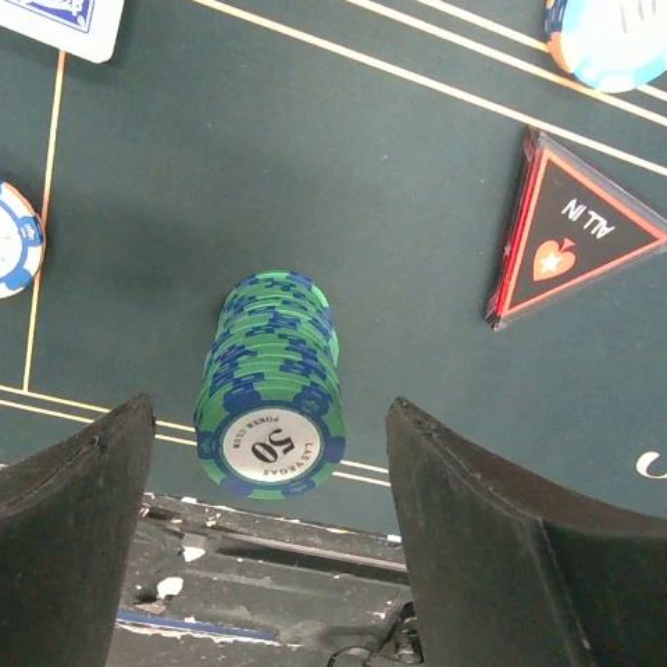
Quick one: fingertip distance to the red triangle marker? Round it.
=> approx. 12 cm
